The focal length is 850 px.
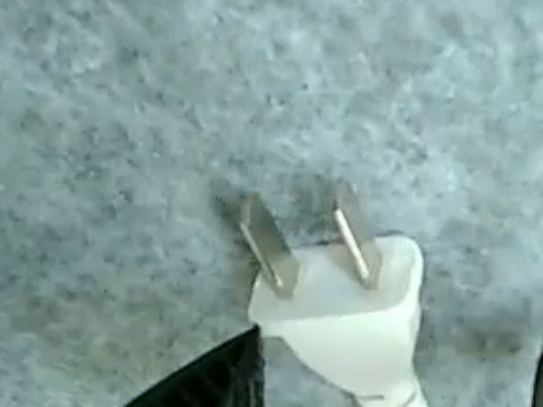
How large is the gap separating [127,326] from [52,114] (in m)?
0.04

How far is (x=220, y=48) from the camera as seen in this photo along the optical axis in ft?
0.35

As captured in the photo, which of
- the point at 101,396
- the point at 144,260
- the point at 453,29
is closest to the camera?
the point at 453,29

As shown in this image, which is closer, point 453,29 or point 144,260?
point 453,29

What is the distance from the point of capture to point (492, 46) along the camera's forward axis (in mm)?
98

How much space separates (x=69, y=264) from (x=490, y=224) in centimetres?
6.7

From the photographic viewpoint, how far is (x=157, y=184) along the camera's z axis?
123 mm

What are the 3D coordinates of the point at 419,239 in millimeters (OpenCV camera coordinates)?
(21, 5, 118)

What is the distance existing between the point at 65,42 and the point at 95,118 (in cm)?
1.1

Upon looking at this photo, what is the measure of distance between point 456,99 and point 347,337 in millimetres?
35

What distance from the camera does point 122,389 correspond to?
157 millimetres

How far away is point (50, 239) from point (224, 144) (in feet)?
0.12

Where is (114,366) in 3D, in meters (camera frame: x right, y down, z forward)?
(-0.028, 0.029, 0.153)

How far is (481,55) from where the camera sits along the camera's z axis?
99 millimetres

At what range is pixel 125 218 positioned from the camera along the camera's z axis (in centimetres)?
12.9

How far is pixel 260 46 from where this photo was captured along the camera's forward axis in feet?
0.34

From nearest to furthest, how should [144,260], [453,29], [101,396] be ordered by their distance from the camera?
[453,29], [144,260], [101,396]

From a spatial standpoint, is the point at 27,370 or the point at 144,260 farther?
the point at 27,370

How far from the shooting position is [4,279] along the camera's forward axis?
0.474ft

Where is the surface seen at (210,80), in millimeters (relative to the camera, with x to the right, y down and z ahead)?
(-8, -16, 110)

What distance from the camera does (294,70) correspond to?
0.348ft

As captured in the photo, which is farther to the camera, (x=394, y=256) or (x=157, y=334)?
(x=157, y=334)
